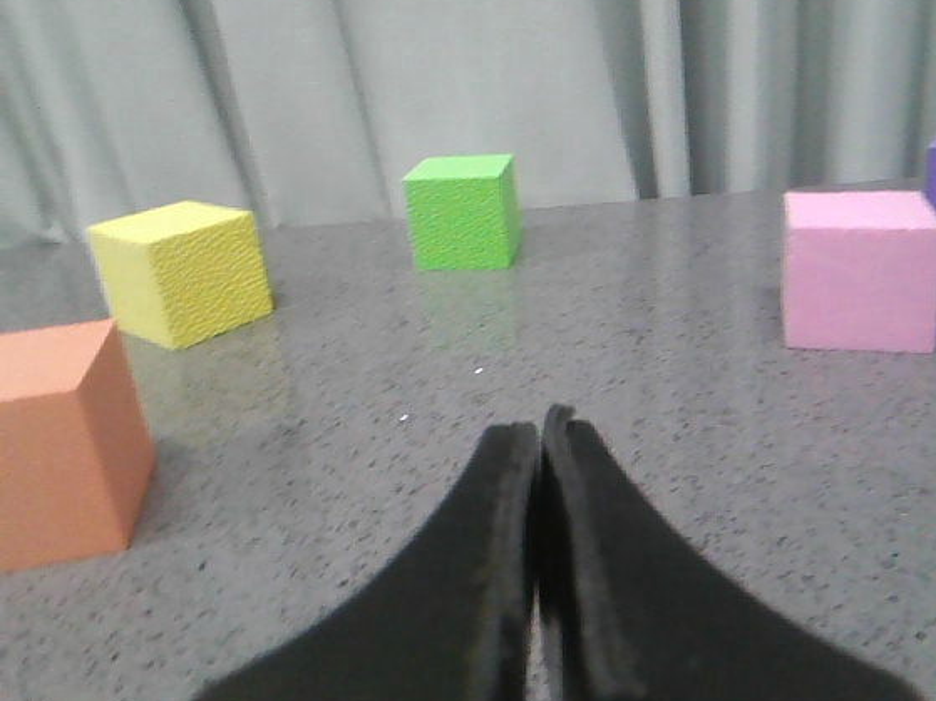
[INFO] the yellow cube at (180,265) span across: 0.083 metres
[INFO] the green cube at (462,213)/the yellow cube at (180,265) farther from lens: The green cube
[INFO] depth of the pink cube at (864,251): 0.357 metres
